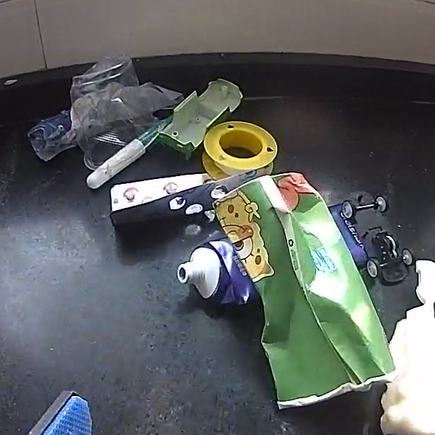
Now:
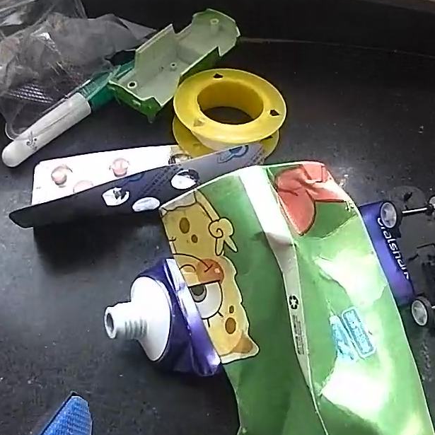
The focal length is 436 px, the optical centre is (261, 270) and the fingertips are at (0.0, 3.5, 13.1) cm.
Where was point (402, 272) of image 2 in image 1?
[358, 245]
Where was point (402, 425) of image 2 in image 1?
[356, 305]
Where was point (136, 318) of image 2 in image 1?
[198, 270]
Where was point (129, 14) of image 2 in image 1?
[162, 82]
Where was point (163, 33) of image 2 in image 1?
[191, 97]
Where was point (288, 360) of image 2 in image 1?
[290, 276]
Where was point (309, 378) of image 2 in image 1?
[302, 282]
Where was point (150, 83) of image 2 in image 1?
[183, 131]
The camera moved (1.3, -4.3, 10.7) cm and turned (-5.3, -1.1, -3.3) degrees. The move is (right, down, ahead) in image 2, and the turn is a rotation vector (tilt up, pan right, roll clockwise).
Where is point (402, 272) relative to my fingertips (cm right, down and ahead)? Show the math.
In image 1: (358, 245)
Lens distortion: small
Without the rotation = (358, 245) rotated by (5.3, 1.1, 3.3) degrees = (370, 210)
Disparity in y = 210 - 272 = -62 px
Pixels from centre = 210 - 270 = -60 px
Depth = (focal length * move down - pixels from centre * move ahead) / disparity = (436 * (-4.3) - (-60) * 10.7) / (-62) = (-1874.8 - (-642)) / (-62) = -1232.8 / (-62) = 19.9 cm
Right of the camera ≈ 6.6 cm
Down from the camera ≈ 0.1 cm
Offset = (right, down, depth) - fingertips = (6.6, 0.1, 19.9) - (0.0, 3.5, 13.1) = (6.6, -3.4, 6.8) cm
Would closing now pinch that exact spot? no
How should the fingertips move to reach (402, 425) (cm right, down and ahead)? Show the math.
In image 1: (356, 305)
Lens distortion: large, but it mostly cancels out here
Without the rotation = (356, 305) rotated by (5.3, 1.1, 3.3) degrees = (363, 270)
Disparity in y = 270 - 425 = -155 px
Pixels from centre = 270 - 270 = 0 px
Depth = (focal length * move down - pixels from centre * move ahead) / disparity = (436 * (-4.3) - 0 * 10.7) / (-155) = (-1874.8 - 0) / (-155) = -1874.8 / (-155) = 12.1 cm
Right of the camera ≈ 4.3 cm
Down from the camera ≈ 4.7 cm
Offset = (right, down, depth) - fingertips = (4.3, 4.7, 12.1) - (0.0, 3.5, 13.1) = (4.3, 1.2, -1.0) cm
Would closing now pinch that exact spot? maybe
